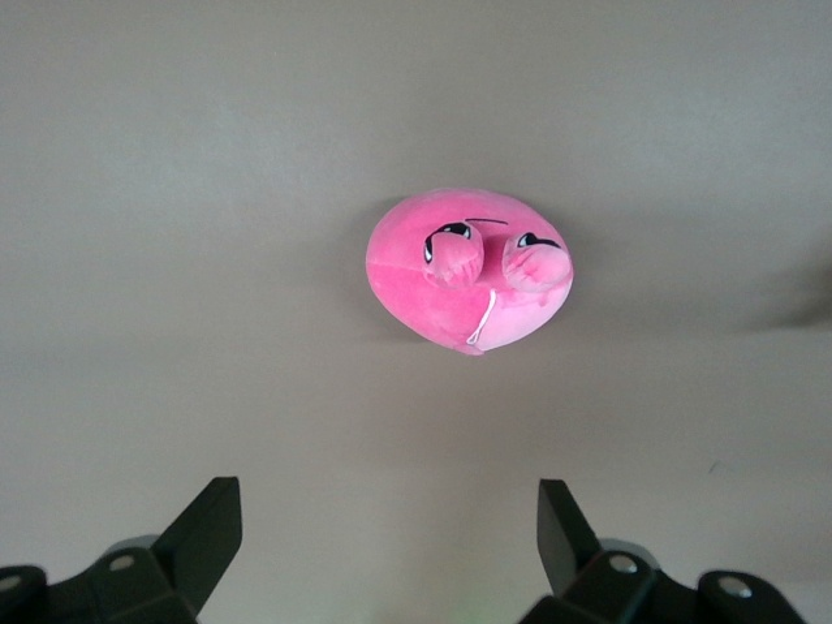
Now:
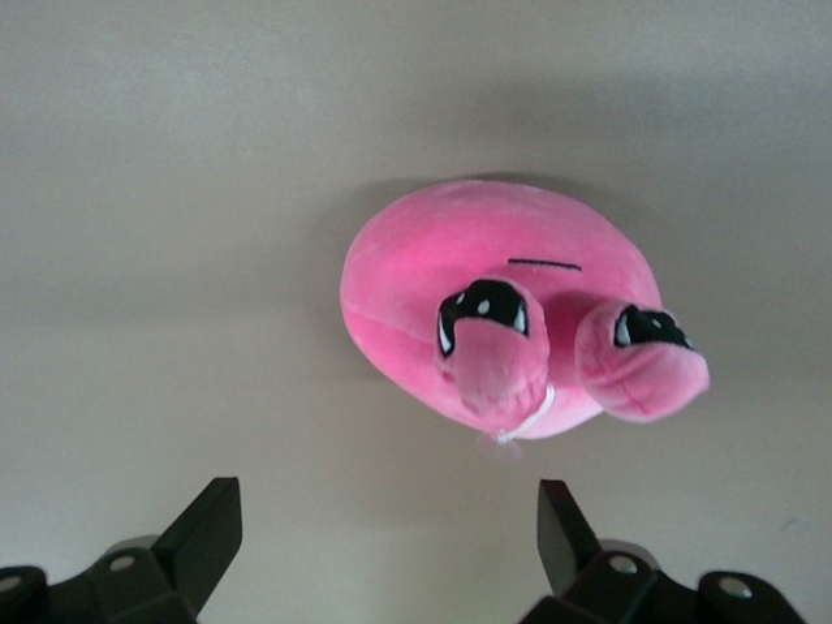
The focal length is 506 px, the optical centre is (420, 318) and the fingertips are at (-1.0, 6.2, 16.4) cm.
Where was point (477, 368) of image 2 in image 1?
[442, 253]
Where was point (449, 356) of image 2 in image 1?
[430, 261]
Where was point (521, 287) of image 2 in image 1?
[469, 225]
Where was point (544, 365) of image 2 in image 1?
[480, 255]
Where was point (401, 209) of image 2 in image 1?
[404, 203]
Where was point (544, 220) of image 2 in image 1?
[488, 201]
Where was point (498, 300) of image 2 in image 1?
[455, 227]
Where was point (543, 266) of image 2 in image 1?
[485, 221]
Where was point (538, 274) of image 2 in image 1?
[482, 225]
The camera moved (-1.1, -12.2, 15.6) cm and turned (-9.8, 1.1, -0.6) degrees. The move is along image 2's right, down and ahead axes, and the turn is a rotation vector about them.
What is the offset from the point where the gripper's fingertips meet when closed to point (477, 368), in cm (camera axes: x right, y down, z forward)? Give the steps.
Match in image 1: (442, 253)
Lens distortion: small
Corrected for the turn = (442, 253) rotated by (9.8, -1.1, 0.6) degrees = (434, 162)
Parallax in y = 162 - 368 = -206 px
Pixels from centre = 162 - 318 = -156 px
Depth = (focal length · move down - pixels from centre · move ahead) / parallax = (506 · (-12.2) - (-156) · 15.6) / (-206) = (-6173.2 - (-2433.6)) / (-206) = -3739.6 / (-206) = 18.2 cm
Right of the camera = (x - centre x) · depth / focal length = (477 - 420) · 18.2 / 506 = 2.1 cm
Down from the camera = (y - centre y) · depth / focal length = (368 - 318) · 18.2 / 506 = 1.8 cm
From the fingertips = (right, down, depth) - fingertips = (2.1, 1.8, 18.2) - (-1.0, 6.2, 16.4) = (3.1, -4.4, 1.8) cm
Between the fingers? no
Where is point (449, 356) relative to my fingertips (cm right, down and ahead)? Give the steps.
Match in image 1: (430, 261)
Lens distortion: small
Corrected for the turn = (430, 261) rotated by (9.8, -1.1, 0.6) degrees = (422, 171)
Parallax in y = 171 - 356 = -185 px
Pixels from centre = 171 - 318 = -147 px
Depth = (focal length · move down - pixels from centre · move ahead) / parallax = (506 · (-12.2) - (-147) · 15.6) / (-185) = (-6173.2 - (-2293.2)) / (-185) = -3880 / (-185) = 21.0 cm
Right of the camera = (x - centre x) · depth / focal length = (449 - 420) · 21.0 / 506 = 1.2 cm
Down from the camera = (y - centre y) · depth / focal length = (356 - 318) · 21.0 / 506 = 1.6 cm
From the fingertips = (right, down, depth) - fingertips = (1.2, 1.6, 21.0) - (-1.0, 6.2, 16.4) = (2.2, -4.6, 4.6) cm
Between the fingers? no
